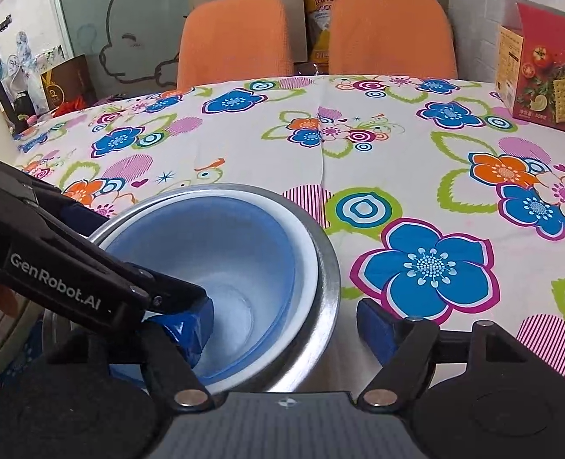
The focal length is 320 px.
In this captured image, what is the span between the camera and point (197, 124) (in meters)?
0.369

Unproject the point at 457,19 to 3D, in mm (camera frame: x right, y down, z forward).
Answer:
(658, -796, 897)

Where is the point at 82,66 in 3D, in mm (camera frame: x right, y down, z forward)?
(-1074, -862, 1322)

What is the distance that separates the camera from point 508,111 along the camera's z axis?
33.0cm

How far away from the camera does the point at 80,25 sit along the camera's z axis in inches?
48.04

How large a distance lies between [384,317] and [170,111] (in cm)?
42.3

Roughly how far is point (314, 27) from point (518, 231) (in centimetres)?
113.7

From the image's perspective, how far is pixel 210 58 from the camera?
831 mm

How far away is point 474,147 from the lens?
26.8cm

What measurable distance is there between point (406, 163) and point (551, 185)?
5.61 inches

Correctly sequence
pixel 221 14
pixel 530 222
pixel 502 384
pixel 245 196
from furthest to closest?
1. pixel 221 14
2. pixel 530 222
3. pixel 245 196
4. pixel 502 384

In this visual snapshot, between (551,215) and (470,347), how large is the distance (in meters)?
0.201

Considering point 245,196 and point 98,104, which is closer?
point 245,196

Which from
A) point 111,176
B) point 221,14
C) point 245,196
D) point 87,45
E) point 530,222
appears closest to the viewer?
point 245,196

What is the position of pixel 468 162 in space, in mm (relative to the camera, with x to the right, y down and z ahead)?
(165, -60, 249)

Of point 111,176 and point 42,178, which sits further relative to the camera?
point 42,178

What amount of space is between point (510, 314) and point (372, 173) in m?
0.152

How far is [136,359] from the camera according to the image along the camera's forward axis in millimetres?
84

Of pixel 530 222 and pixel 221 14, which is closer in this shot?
pixel 530 222

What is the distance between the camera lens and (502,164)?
0.242m

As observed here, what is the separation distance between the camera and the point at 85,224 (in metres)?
0.185

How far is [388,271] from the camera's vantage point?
0.583 ft

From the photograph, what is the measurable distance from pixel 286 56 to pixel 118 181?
2.157 ft
